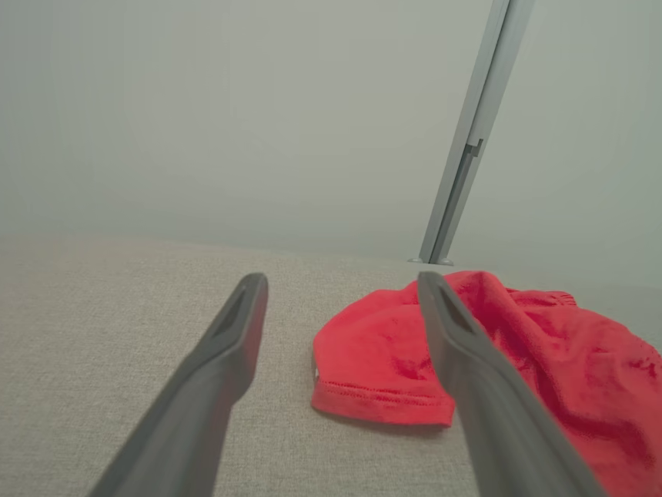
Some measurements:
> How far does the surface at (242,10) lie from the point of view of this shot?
Maybe 58.1cm.
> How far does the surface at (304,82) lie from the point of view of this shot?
Maybe 63.5cm.
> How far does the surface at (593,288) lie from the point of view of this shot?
Maybe 51.0cm.
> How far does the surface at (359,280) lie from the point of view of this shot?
Maybe 41.1cm.
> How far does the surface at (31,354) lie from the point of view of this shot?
Maybe 25.4cm.
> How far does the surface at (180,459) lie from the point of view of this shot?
Maybe 5.8cm.
